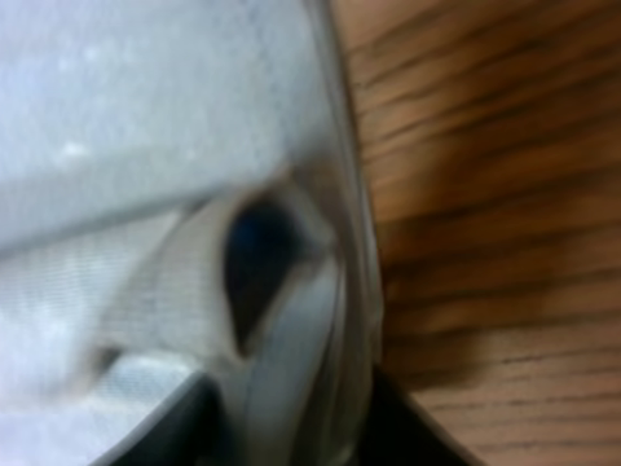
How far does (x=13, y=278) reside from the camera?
0.11 meters

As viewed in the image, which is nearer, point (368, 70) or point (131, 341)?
point (368, 70)

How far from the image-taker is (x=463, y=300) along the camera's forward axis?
0.09 metres

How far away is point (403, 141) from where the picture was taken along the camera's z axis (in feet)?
0.25

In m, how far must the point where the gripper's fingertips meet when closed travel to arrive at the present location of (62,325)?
0.06

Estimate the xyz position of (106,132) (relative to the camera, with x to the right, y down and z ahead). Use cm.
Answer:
(-4.4, -2.2, 8.9)

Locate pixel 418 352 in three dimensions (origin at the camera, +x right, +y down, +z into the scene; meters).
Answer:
(0.023, 0.026, 0.091)

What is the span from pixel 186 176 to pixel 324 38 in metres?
0.04

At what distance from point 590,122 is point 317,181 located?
4.6cm

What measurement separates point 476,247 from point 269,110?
0.153 ft

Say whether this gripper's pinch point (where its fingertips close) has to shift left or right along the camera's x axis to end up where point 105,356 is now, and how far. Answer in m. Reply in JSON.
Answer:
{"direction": "left", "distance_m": 0.049}

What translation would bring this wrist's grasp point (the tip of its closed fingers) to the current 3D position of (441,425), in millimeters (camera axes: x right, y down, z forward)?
(35, 9, 2)

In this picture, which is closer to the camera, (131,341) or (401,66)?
(401,66)

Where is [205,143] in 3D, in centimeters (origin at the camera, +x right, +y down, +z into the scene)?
(-2.2, -1.8, 8.5)

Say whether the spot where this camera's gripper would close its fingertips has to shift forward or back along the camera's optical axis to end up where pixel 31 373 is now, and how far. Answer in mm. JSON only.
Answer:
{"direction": "forward", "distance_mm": 23}

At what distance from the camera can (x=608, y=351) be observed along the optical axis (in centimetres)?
8.2

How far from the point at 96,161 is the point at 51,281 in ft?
0.12

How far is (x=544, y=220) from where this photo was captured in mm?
76

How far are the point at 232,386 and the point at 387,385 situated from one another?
0.098 feet

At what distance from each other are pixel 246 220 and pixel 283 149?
1.6 cm

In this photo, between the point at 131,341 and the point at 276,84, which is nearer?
the point at 276,84

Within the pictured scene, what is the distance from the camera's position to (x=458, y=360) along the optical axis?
90 mm

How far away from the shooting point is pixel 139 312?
94 mm

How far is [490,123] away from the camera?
0.235 feet

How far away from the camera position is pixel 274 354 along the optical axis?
85mm
